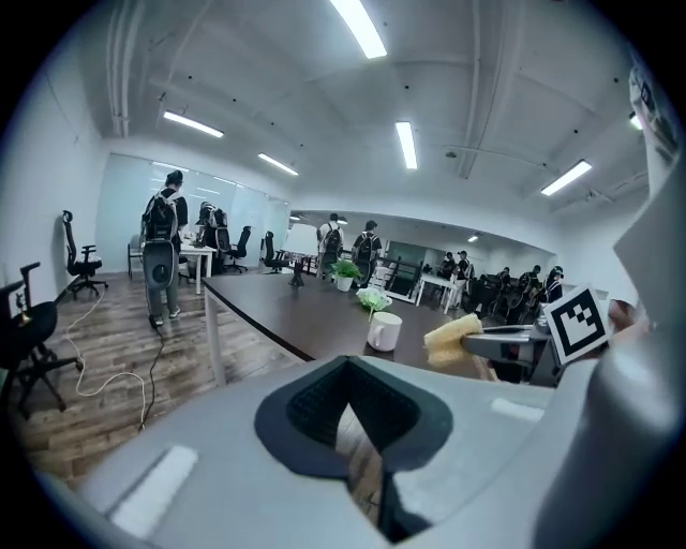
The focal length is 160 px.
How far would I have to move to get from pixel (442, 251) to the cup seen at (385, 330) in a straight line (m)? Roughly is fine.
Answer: 5.00 m
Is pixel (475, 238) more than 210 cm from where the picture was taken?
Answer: yes
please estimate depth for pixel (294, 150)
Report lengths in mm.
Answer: 3807 mm
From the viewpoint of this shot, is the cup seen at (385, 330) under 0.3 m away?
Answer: no
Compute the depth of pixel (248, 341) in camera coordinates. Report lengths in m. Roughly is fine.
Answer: 1.40 m
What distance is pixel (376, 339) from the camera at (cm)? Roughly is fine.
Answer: 42 cm
